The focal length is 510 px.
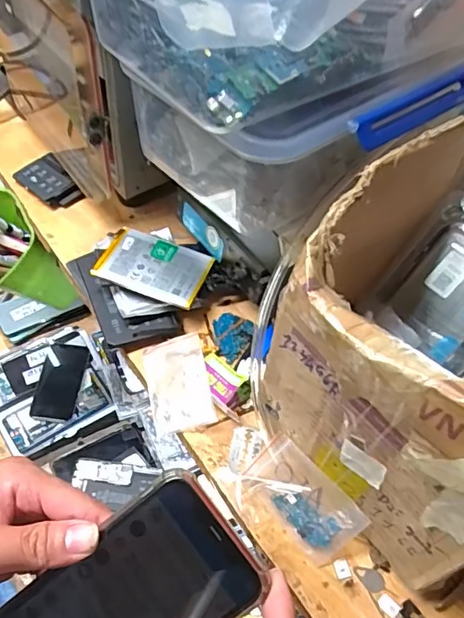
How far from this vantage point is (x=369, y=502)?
0.312 m

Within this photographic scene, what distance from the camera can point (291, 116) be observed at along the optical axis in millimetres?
333

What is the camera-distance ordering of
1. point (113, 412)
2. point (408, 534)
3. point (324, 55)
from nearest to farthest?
point (408, 534), point (324, 55), point (113, 412)

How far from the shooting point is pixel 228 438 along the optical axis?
0.383m

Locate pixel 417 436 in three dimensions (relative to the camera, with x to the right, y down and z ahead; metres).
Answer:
(0.087, 0.064, 0.249)

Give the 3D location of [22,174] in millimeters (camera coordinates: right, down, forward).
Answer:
(-221, -134, 539)

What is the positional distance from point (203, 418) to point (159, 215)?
9.35 inches

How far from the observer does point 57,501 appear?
250mm

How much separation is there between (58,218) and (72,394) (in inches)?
13.71

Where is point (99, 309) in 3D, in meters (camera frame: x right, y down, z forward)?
(-0.118, 0.004, 0.442)

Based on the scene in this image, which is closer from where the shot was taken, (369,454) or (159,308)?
(369,454)

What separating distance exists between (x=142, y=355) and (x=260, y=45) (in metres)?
0.229

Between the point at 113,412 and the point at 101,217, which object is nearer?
the point at 101,217

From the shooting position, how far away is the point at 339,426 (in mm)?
304

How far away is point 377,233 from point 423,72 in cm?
12.1

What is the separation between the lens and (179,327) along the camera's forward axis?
1.441 ft

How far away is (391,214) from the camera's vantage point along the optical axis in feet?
1.083

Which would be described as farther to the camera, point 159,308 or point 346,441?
point 159,308

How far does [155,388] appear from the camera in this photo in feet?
1.315

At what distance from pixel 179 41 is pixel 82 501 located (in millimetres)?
259

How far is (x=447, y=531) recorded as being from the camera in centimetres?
25.8

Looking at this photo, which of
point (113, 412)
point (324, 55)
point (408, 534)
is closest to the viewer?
point (408, 534)

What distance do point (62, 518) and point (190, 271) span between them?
25.3 centimetres
